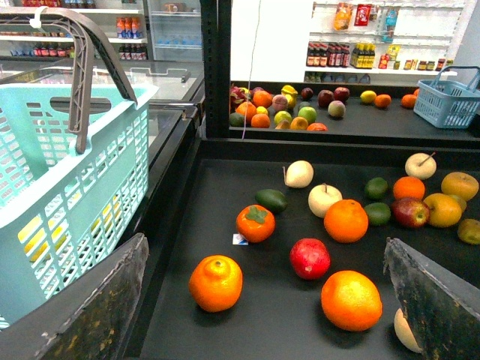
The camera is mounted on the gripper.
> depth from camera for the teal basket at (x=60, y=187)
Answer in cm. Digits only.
25.1
